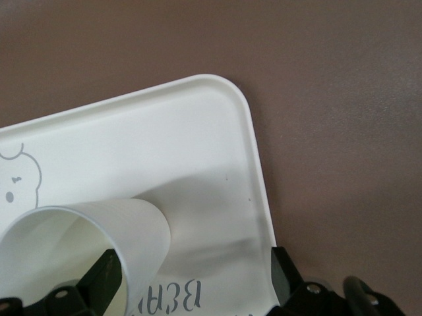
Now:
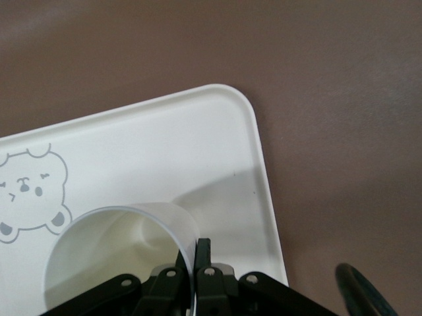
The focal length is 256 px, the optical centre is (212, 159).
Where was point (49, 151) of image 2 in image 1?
[22, 151]
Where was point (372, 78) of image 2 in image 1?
[387, 66]
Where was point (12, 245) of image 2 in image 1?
out of view
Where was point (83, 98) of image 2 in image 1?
[60, 93]
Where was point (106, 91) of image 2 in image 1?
[85, 85]
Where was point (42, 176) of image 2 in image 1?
[14, 180]
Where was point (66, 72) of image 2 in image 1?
[41, 64]
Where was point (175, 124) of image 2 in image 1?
[160, 120]
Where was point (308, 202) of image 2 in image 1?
[312, 211]
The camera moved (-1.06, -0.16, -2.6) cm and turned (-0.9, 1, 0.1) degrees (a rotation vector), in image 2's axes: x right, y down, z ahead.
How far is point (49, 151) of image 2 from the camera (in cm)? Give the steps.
Same point in image 1: (22, 151)
Lens distortion: small
Corrected for the turn = (22, 151) rotated by (0.9, -1, -0.1) degrees = (15, 147)
Disparity in x = 15 - 49 = -34 px
Pixels from centre = 15 - 212 = -197 px
Depth = (focal length * move right - pixels from centre * move ahead) / disparity = (256 * (-1.06) - (-197) * (-2.6)) / (-34) = (-271.36 - 512.2) / (-34) = -783.56 / (-34) = 23.0 cm
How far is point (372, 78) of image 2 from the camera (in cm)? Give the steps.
Same point in image 1: (387, 66)
Lens distortion: small
Corrected for the turn = (387, 66) rotated by (0.9, -1, -0.1) degrees = (381, 62)
Disparity in y = 62 - 78 = -16 px
Pixels from centre = 62 - 159 = -97 px
Depth = (focal length * move down - pixels from centre * move ahead) / disparity = (256 * (-0.16) - (-97) * (-2.6)) / (-16) = (-40.96 - 252.2) / (-16) = -293.16 / (-16) = 18.3 cm
